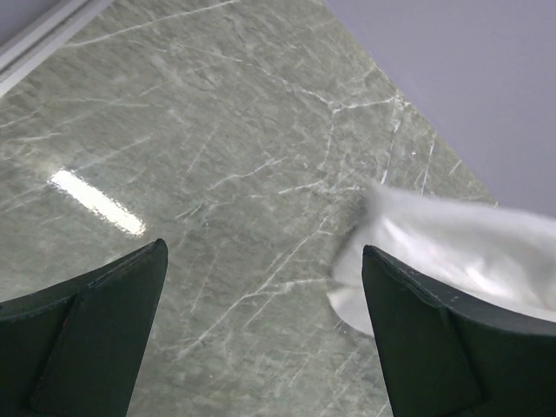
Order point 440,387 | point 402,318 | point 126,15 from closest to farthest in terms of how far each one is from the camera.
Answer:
point 440,387 < point 402,318 < point 126,15

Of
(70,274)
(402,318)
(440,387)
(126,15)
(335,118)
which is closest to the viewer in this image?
(440,387)

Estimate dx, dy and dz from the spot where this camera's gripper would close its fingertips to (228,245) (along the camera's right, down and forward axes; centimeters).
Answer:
(-5.6, 2.7, 28.6)

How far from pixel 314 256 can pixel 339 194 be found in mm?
110

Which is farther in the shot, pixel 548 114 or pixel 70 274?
pixel 548 114

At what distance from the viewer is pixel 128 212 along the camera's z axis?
0.38 meters

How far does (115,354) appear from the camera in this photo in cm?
10.4

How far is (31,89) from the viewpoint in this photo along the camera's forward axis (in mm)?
354

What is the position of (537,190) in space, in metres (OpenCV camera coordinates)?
(0.538, -0.041, 0.694)

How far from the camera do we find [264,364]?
0.44 m

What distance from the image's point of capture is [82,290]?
0.297 feet

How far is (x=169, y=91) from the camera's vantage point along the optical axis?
16.78 inches

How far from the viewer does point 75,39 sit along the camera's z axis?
1.250ft

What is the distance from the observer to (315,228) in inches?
19.93

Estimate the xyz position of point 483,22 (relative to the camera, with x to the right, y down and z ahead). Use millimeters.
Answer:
(305, -278, 495)

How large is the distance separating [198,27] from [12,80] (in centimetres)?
23.1

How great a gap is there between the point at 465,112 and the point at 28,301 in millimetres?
713

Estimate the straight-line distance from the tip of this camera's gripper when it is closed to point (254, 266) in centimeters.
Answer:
30.7

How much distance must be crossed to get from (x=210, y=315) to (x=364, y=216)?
0.29 m

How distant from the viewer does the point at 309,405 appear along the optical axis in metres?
0.46

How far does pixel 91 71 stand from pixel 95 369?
0.39 metres

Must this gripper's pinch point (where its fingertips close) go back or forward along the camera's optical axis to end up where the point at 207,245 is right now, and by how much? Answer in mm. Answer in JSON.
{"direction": "forward", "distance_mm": 273}

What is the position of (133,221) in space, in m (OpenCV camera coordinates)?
(-0.163, 0.012, 0.384)

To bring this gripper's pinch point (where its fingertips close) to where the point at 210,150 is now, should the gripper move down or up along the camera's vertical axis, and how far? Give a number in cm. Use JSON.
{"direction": "up", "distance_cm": 9.6}

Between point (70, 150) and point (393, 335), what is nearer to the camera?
point (393, 335)

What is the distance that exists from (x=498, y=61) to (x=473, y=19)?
3.13 inches

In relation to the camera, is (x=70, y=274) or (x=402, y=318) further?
(x=70, y=274)
